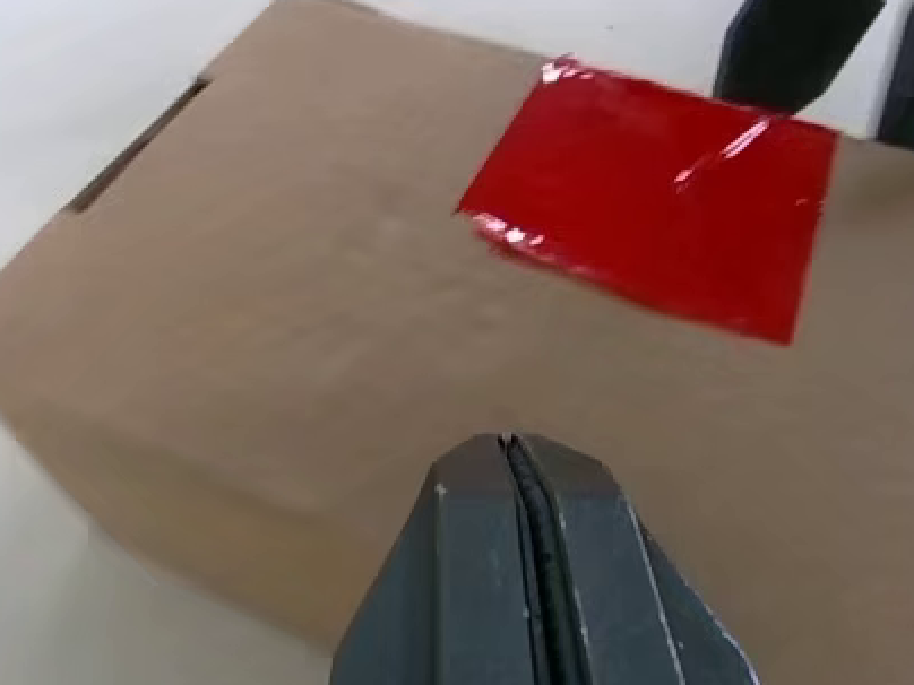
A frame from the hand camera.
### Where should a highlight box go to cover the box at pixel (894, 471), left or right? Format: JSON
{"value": "right"}

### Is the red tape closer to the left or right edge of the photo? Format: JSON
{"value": "right"}

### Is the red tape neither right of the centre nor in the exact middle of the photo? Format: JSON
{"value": "no"}

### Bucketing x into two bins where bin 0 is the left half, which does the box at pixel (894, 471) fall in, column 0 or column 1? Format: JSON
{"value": "column 1"}

